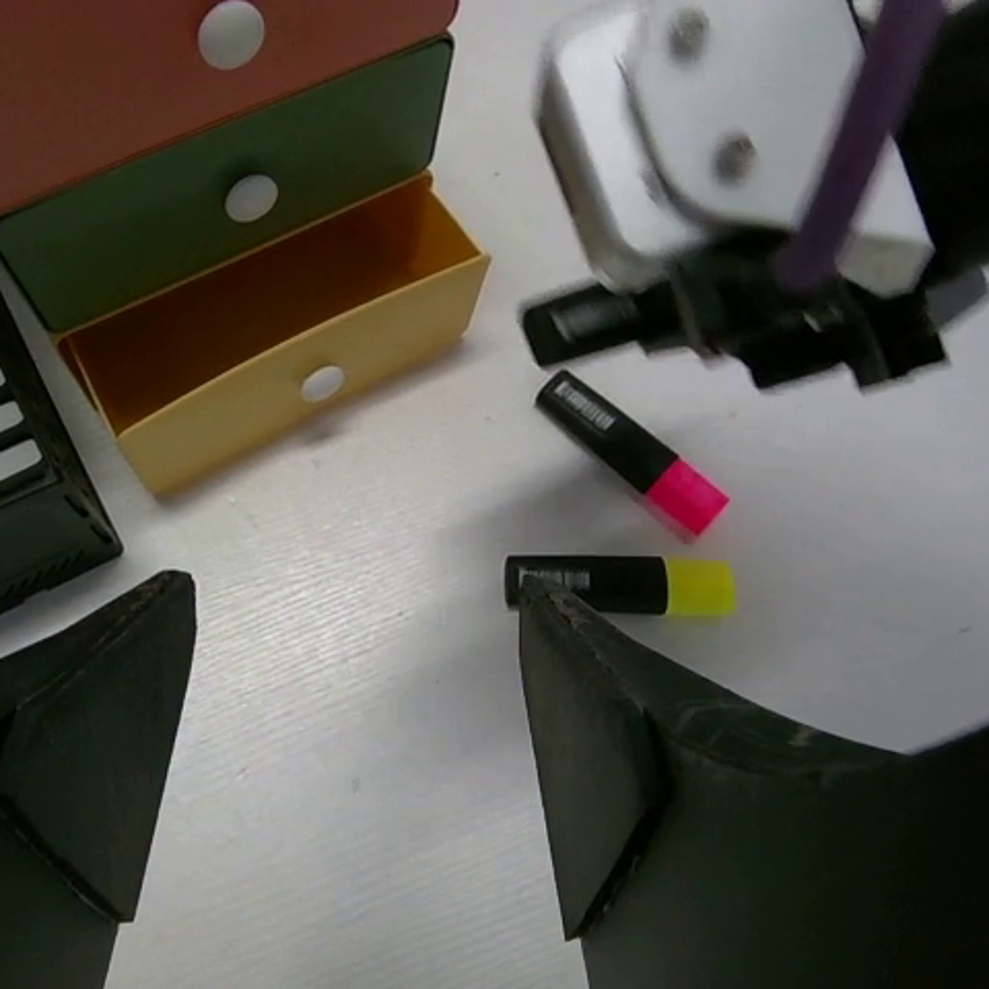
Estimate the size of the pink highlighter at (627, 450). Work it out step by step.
Actual size ≈ 10.2 cm
Endpoints: (549, 385), (712, 521)
Size in the image = √((712 − 549)² + (521 − 385)²) = 212 px
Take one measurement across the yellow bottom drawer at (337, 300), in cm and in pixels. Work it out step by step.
Actual size ≈ 19.4 cm
Endpoints: (108, 420), (464, 235)
Size in the image = √((464 − 108)² + (420 − 235)²) = 401 px
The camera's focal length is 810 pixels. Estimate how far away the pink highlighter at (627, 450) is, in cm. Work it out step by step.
Depth = focal length × actual size / size in the image = 810 × 10.2 / 212 = 39.0 cm
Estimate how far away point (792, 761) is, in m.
0.064
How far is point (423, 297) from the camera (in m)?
0.364
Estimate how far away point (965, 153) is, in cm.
15.8
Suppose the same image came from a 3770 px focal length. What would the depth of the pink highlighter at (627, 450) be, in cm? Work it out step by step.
Depth = focal length × actual size / size in the image = 3770 × 10.2 / 212 = 181.4 cm
